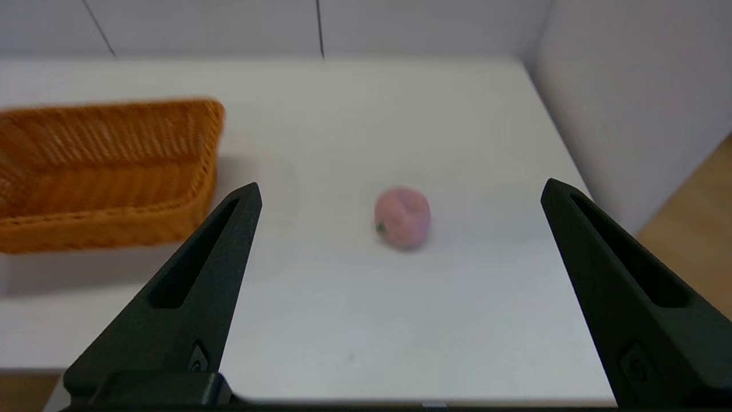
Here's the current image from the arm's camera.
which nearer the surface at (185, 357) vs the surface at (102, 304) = The surface at (185, 357)
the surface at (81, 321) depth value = 37 cm
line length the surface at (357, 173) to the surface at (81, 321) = 37 cm
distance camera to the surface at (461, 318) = 38 cm
